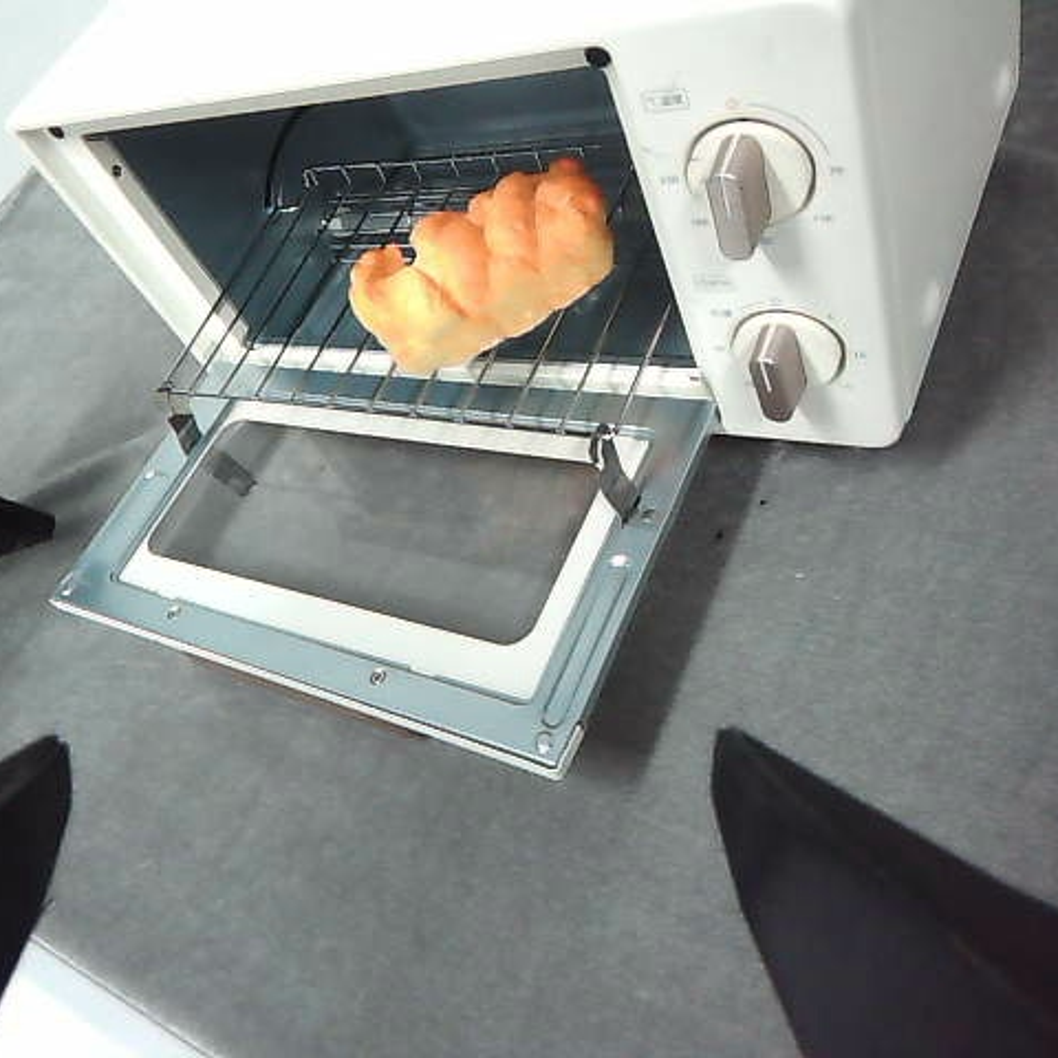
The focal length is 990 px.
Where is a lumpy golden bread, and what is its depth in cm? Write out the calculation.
Position in the image: (501, 263)
Opposite edges: (367, 327), (604, 209)
Size in pixels = sqrt((604 - 367)**2 + (327 - 209)**2) = 265 px
Physical size ~ 10.1 cm
Distance = focal length * physical size / size in pixels = 990 * 10.1 / 265 = 37.7 cm
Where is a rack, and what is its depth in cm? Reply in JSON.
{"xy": [281, 340], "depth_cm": 54.5}
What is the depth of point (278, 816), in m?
0.421
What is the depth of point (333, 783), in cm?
41.9
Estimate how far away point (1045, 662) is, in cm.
32.6
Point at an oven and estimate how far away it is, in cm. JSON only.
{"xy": [389, 541], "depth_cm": 48.7}
